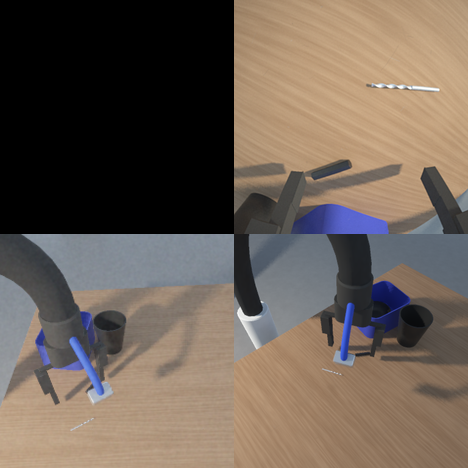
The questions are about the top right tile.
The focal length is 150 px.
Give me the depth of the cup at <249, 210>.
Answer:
127 millimetres.
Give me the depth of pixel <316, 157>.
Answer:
129 millimetres.
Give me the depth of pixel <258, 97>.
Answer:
106 millimetres.
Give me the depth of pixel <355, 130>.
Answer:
117 millimetres.
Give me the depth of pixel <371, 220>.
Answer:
168 millimetres.
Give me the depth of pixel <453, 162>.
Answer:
135 millimetres.
